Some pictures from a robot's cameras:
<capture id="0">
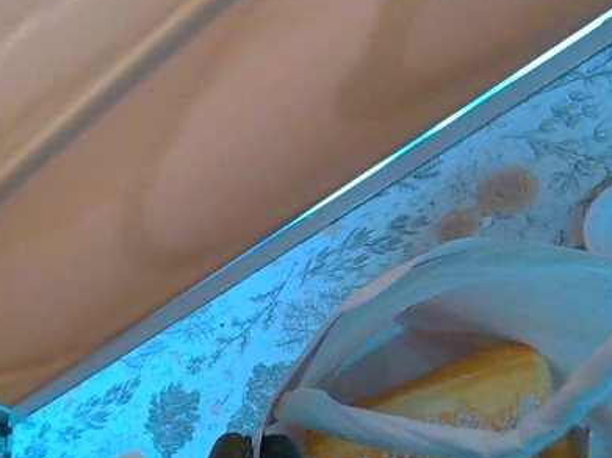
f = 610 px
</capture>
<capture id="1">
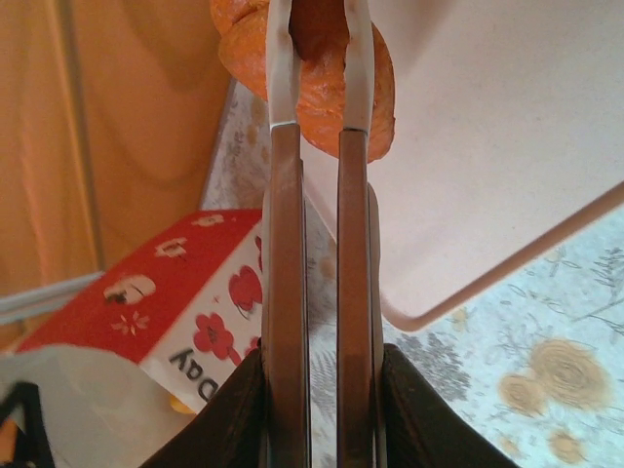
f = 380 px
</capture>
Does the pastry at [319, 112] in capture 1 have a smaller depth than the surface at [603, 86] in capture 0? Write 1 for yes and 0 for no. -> 1
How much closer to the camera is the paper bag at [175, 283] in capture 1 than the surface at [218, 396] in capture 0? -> 156 millimeters
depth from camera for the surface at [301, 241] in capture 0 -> 505 millimeters
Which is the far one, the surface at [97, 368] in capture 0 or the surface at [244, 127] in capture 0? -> the surface at [97, 368] in capture 0
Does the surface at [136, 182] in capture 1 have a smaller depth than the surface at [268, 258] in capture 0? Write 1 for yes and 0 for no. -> 0
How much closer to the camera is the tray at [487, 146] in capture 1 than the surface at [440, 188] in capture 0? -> 215 millimeters
